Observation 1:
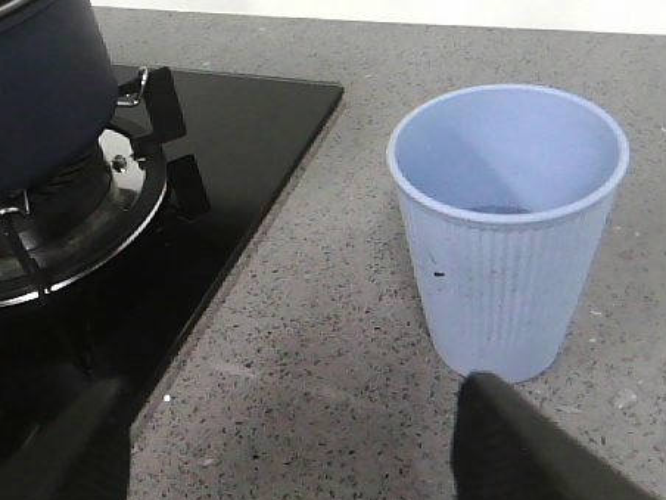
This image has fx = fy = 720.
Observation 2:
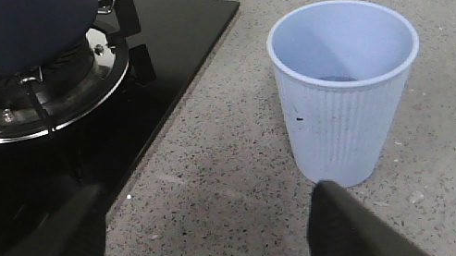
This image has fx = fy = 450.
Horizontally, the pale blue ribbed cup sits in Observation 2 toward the right.
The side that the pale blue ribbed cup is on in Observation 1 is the right.
